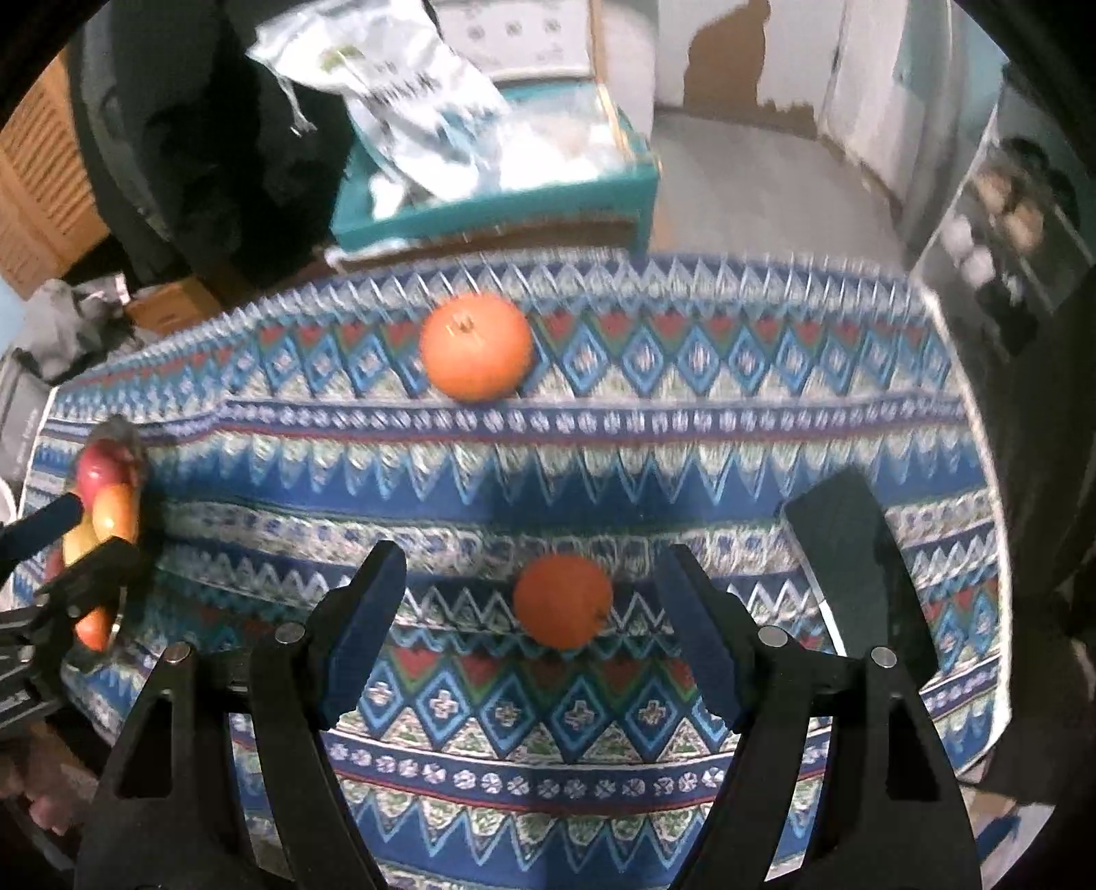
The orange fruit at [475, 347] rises 5.7 centimetres from the table.
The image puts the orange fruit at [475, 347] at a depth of 21.5 centimetres.
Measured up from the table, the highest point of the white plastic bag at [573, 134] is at 7.5 centimetres.
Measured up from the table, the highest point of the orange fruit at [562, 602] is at 3.9 centimetres.
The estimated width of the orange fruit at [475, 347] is 6.2 centimetres.
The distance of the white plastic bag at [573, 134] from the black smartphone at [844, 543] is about 44.5 centimetres.
